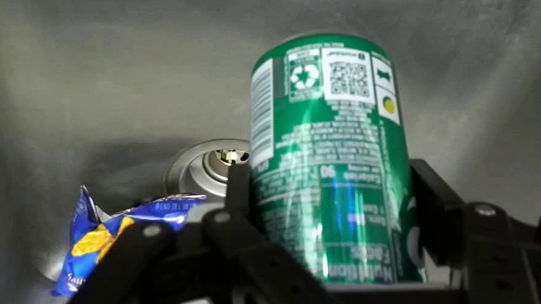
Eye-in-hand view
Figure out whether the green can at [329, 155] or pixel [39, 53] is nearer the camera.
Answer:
The green can at [329, 155].
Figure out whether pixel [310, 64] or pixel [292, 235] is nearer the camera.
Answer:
Pixel [292, 235].
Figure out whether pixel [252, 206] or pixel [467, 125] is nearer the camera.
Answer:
Pixel [252, 206].
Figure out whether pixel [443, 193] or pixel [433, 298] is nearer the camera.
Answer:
Pixel [433, 298].
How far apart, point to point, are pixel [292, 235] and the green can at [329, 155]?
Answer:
2.7 cm.
